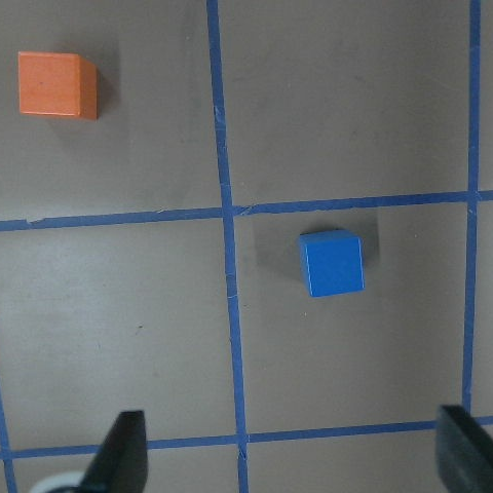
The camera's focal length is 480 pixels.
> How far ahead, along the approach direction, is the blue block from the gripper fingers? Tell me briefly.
The blue block: 25.7cm.
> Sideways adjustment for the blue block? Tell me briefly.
5.5cm to the right, roughly.
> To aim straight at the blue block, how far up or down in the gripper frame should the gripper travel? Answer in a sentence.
The blue block is 2.3cm up.
